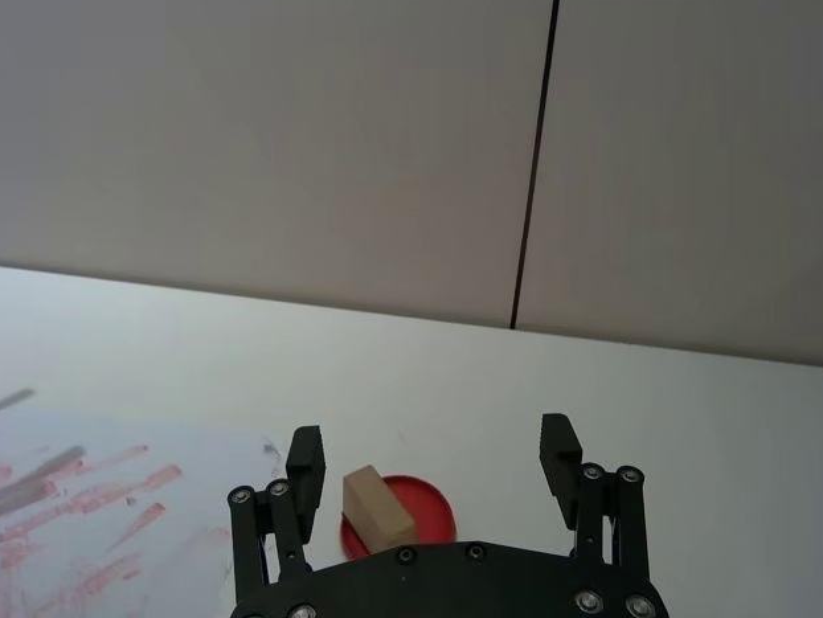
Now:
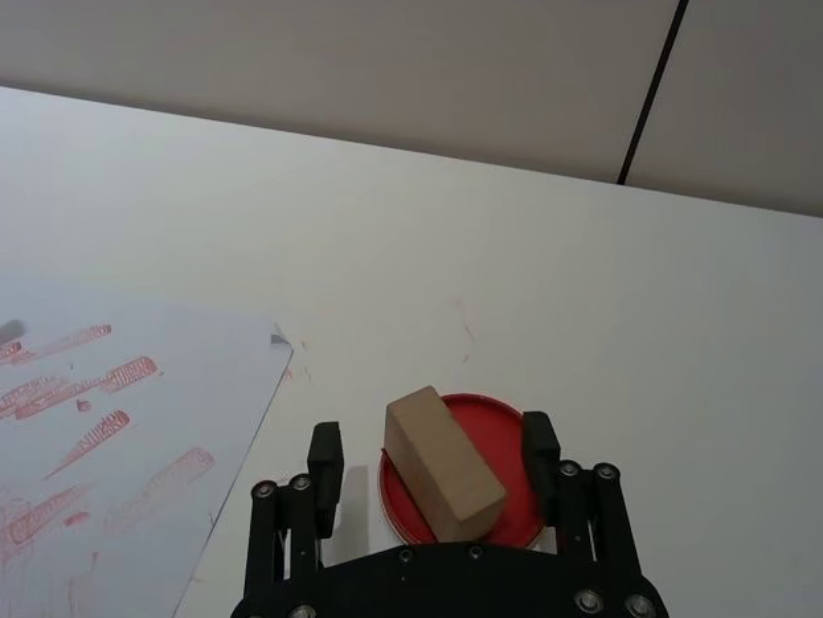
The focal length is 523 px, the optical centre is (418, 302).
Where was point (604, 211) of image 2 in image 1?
[496, 348]
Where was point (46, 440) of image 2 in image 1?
[106, 525]
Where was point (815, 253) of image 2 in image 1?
[635, 370]
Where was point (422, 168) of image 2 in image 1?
[370, 323]
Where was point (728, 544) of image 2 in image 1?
hidden
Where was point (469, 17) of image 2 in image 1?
[396, 226]
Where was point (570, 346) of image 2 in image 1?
[471, 441]
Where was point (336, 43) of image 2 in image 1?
[308, 240]
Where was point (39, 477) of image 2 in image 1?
[102, 550]
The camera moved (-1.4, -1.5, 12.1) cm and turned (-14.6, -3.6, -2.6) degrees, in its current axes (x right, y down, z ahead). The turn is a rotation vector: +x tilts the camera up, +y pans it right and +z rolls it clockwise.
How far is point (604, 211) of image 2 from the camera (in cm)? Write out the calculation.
Same point in image 1: (496, 348)
Lens distortion: small
With the camera's turn undone = (496, 348) rotated by (14.6, 3.6, 2.6) degrees = (532, 218)
Shift in x = 532 - 604 = -72 px
Pixels from centre = 532 - 418 = 114 px
Depth = (focal length × move right - pixels from centre × move ahead) / shift = (523 × (-1.4) - 114 × 12.1) / (-72) = (-732.2 - 1379.4) / (-72) = -2111.6 / (-72) = 29.3 cm
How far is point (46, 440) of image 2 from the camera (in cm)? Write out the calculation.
Same point in image 1: (106, 525)
Lens distortion: small
With the camera's turn undone = (106, 525) rotated by (14.6, 3.6, 2.6) degrees = (162, 364)
Shift in x = 162 - 46 = 116 px
Pixels from centre = 162 - 418 = -256 px
Depth = (focal length × move right - pixels from centre × move ahead) / shift = (523 × (-1.4) - (-256) × 12.1) / 116 = (-732.2 - (-3097.6)) / 116 = 2365.4 / 116 = 20.4 cm
